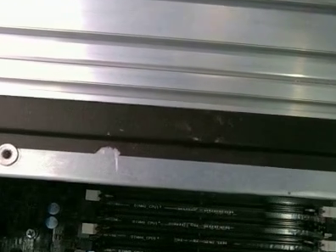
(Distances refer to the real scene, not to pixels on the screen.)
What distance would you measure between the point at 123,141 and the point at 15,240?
0.18 m

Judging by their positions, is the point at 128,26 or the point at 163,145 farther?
the point at 128,26

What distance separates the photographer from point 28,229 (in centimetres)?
21.3

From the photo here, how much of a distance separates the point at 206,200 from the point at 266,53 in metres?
0.13

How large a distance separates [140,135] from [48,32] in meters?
0.22

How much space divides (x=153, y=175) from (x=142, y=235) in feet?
0.50

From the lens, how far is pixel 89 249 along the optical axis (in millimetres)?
195

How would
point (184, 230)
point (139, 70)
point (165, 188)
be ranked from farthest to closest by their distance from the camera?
point (139, 70) > point (184, 230) > point (165, 188)

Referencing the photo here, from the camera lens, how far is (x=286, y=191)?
0.245 ft

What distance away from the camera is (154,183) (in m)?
0.07

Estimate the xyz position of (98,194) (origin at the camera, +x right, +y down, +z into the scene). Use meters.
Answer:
(-0.043, 0.042, 0.205)

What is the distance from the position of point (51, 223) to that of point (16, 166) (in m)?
0.15

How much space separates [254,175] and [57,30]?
0.23 metres

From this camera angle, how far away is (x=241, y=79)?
0.26 meters

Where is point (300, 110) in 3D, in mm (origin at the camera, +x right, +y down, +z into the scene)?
(102, -12, 260)

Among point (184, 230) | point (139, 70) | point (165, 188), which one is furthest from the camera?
point (139, 70)

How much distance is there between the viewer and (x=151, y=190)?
0.22 m

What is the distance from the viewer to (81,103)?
77 mm

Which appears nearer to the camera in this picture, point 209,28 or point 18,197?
point 18,197

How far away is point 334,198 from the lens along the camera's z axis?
7.5 centimetres

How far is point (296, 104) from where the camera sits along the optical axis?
0.26 m

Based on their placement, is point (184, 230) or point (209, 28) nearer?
point (184, 230)

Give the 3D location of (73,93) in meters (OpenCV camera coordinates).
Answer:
(-0.072, -0.024, 0.259)
